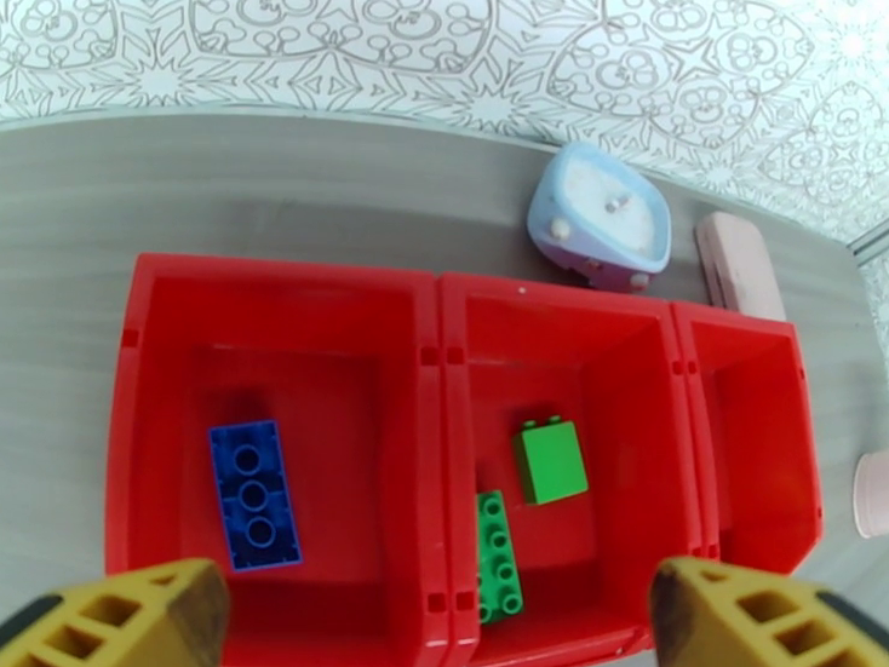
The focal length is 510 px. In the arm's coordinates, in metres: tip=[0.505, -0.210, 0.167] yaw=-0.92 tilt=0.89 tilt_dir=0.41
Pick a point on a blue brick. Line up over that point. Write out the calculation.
Blue brick: pixel (252, 495)
Spot straight below the gripper: (341, 564)
Offset right in the picture ≈ -0.043 m
Offset up in the picture ≈ 0.029 m
Picture right, in the arm's axes = (cos(yaw), sin(yaw)) = (cos(-0.92), sin(-0.92)) = (0.606, -0.796)
Picture up, in the arm's axes = (-sin(yaw), cos(yaw)) = (0.796, 0.606)
Move = offset right × picture right + offset up × picture up = -0.043 × (0.606, -0.796) + 0.029 × (0.796, 0.606) = (-0.003, 0.052) m
Goal = tip + move = (0.505, -0.210) + (-0.003, 0.052) = (0.502, -0.158) m
Length of the move = √((-0.003)² + 0.052²) = 0.052 m
Already lined up (within 0.02 m)? 0.052 ≥ 0.02, so no
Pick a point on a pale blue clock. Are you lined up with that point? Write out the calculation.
Pale blue clock: pixel (598, 219)
Spot straight below the gripper: (341, 564)
Offset right in the picture ≈ 0.136 m
Offset up in the picture ≈ 0.194 m
Picture right, in the arm's axes = (cos(yaw), sin(yaw)) = (cos(-0.92), sin(-0.92)) = (0.606, -0.796)
Picture up, in the arm's axes = (-sin(yaw), cos(yaw)) = (0.796, 0.606)
Move = offset right × picture right + offset up × picture up = 0.136 × (0.606, -0.796) + 0.194 × (0.796, 0.606) = (0.237, 0.009) m
Goal = tip + move = (0.505, -0.210) + (0.237, 0.009) = (0.742, -0.201) m
Length of the move = √(0.237² + 0.009²) = 0.237 m
Lined up (within 0.02 m)? 0.237 ≥ 0.02, so no
